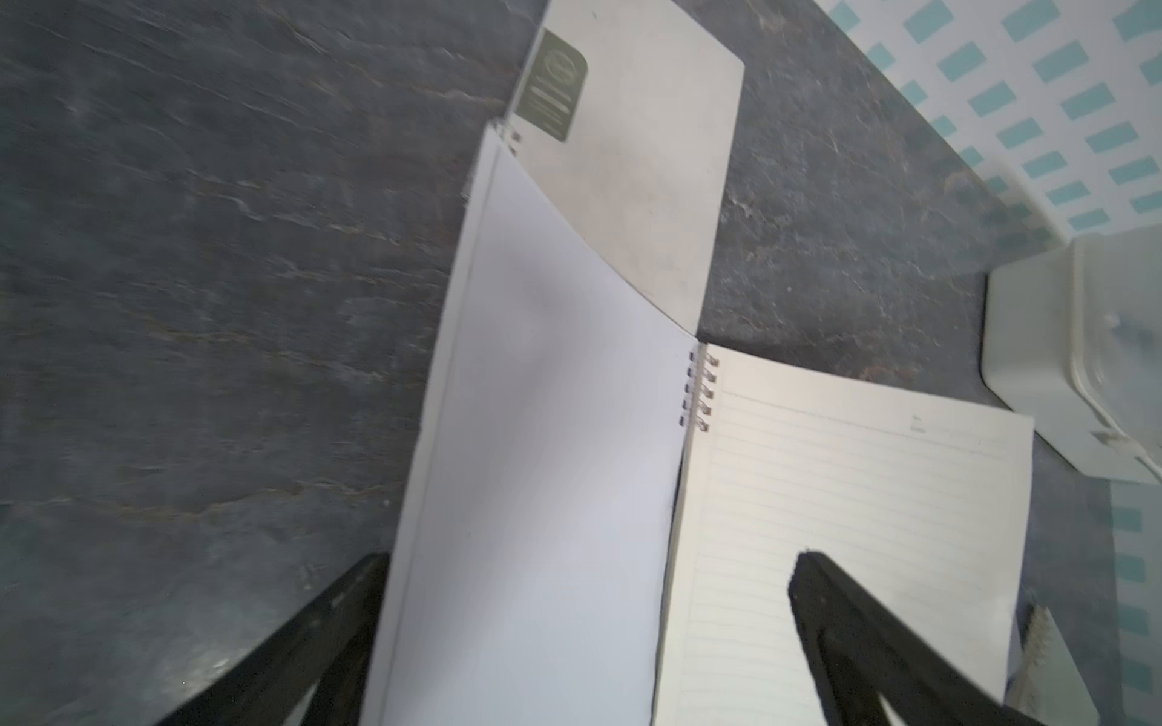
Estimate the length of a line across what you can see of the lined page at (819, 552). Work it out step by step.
True size: about 20.2 cm
Edges: (677, 534), (1018, 579)
Apparent size = sqrt((1018 - 677)^2 + (579 - 534)^2) = 344 px
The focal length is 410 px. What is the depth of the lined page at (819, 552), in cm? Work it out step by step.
Depth = focal length * true size / apparent size = 410 * 20.2 / 344 = 24.1 cm
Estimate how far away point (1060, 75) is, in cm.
39.6
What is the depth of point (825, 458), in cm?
25.2
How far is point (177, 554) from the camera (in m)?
0.150
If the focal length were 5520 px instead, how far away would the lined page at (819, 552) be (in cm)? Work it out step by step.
Depth = focal length * true size / apparent size = 5520 * 20.2 / 344 = 324.1 cm
